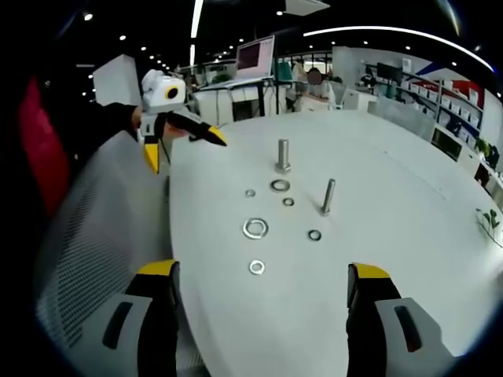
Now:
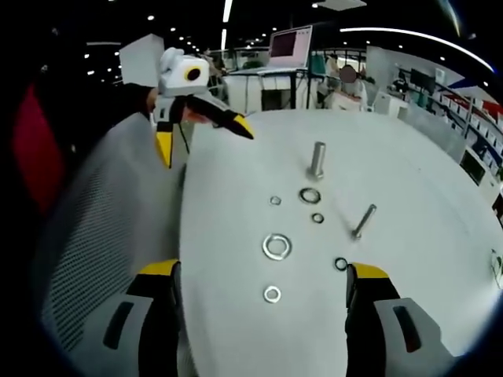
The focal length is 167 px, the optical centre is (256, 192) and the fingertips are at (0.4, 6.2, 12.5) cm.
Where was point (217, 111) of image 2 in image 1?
[193, 124]
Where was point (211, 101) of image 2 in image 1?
[187, 116]
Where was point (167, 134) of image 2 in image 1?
[154, 146]
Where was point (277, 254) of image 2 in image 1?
[256, 234]
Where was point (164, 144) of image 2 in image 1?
[152, 155]
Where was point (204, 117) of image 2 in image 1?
[183, 130]
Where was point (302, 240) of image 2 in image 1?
[277, 221]
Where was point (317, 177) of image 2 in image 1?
[285, 169]
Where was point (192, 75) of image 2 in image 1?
[172, 93]
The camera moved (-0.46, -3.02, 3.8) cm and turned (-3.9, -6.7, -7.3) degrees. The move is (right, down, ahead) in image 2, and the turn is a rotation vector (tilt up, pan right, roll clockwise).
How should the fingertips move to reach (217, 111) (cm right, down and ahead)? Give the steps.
Same point in image 1: (193, 124)
Lens distortion: too large to triangulate
Depth ~ 24.8 cm
Right of the camera ~ -6.5 cm
Down from the camera ~ -13.5 cm
Offset = (right, down, depth) - fingertips = (-6.5, -13.5, 24.8) - (0.4, 6.2, 12.5) = (-6.9, -19.7, 12.3) cm
Would closing now pinch that exact spot? no
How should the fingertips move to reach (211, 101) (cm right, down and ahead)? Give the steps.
Same point in image 1: (187, 116)
Lens distortion: too large to triangulate
Depth ~ 24.1 cm
Right of the camera ~ -7.6 cm
Down from the camera ~ -15.1 cm
Offset = (right, down, depth) - fingertips = (-7.6, -15.1, 24.1) - (0.4, 6.2, 12.5) = (-8.0, -21.3, 11.6) cm
Would closing now pinch that exact spot? no
